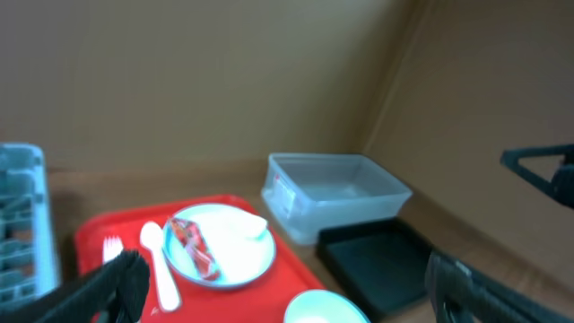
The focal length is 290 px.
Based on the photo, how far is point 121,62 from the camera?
1.678ft

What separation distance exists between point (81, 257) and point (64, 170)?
0.799ft

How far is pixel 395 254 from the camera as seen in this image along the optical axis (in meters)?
0.62

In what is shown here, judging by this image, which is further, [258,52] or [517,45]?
[517,45]

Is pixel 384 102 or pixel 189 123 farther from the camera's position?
pixel 384 102

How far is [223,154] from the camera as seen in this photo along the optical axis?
75.0 cm

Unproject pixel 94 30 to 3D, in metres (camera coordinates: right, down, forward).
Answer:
(-0.312, -0.215, 0.466)

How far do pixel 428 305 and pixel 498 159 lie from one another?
1.643ft

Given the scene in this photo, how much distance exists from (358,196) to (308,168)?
18.2 centimetres

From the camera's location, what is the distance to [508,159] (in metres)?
0.30

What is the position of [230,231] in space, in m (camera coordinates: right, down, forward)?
(-0.105, 0.125, 0.530)

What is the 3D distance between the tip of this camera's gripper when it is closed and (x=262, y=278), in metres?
0.40

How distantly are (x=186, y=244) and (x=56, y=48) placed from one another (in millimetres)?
369

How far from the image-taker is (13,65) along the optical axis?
434 mm

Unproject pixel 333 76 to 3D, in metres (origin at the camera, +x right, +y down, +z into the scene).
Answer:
(0.129, -0.244, 0.827)

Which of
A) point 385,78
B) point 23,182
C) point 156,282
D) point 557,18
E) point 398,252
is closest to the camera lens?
point 156,282

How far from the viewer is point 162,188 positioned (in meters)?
0.59

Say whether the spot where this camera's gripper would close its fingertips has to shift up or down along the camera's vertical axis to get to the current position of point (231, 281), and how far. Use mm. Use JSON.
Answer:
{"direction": "down", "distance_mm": 145}

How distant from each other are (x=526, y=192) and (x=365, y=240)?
0.48 metres

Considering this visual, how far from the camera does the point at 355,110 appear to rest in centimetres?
97.0

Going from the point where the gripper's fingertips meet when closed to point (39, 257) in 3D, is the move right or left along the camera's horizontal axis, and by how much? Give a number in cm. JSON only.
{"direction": "left", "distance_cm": 24.7}

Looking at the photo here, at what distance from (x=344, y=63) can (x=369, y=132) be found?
1.095 feet

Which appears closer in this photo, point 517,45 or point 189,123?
point 189,123

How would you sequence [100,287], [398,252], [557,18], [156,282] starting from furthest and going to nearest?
1. [557,18]
2. [398,252]
3. [156,282]
4. [100,287]

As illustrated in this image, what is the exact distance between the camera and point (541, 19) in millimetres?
698

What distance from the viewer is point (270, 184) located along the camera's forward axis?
62.5cm

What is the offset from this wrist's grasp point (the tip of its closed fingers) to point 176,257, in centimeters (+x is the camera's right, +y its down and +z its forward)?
(-16.9, 11.0, 34.6)
